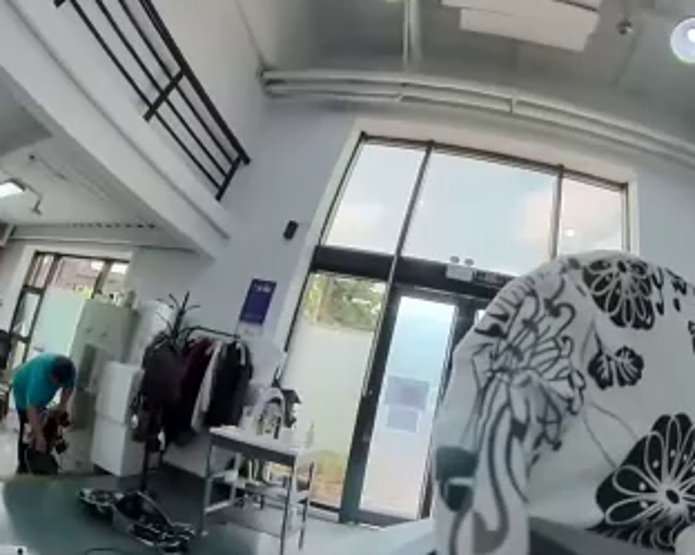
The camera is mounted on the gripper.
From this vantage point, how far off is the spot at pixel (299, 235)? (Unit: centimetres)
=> 365 cm
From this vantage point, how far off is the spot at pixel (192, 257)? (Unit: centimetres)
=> 392 cm
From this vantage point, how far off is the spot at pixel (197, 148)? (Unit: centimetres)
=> 364 cm
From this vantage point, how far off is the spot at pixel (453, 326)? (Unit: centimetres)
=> 313 cm
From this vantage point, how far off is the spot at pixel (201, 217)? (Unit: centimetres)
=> 354 cm
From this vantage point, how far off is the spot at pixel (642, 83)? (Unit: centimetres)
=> 306 cm
